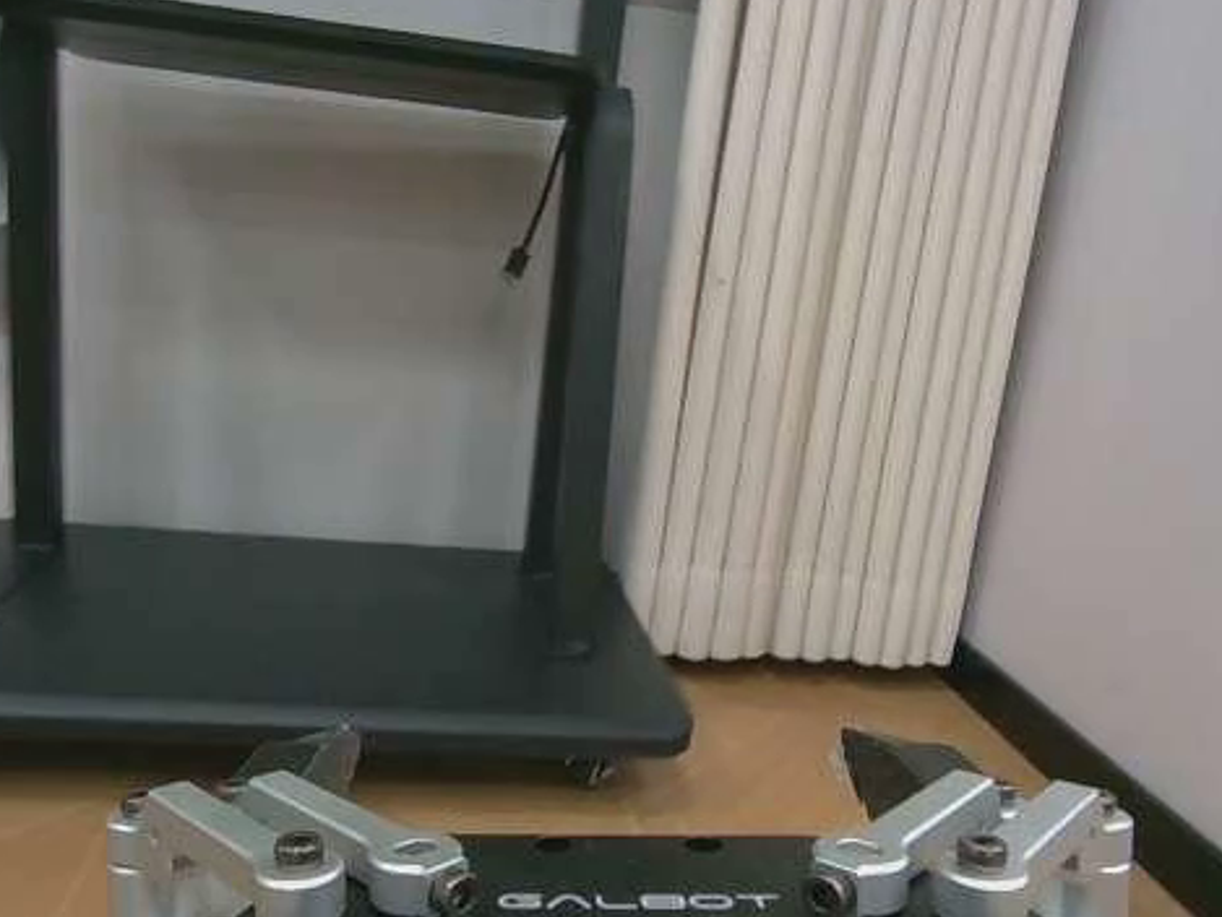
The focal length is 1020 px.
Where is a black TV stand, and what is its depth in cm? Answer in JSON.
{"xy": [35, 623], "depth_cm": 86.4}
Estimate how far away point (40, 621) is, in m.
0.871
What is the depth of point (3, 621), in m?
0.862
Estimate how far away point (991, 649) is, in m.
1.112
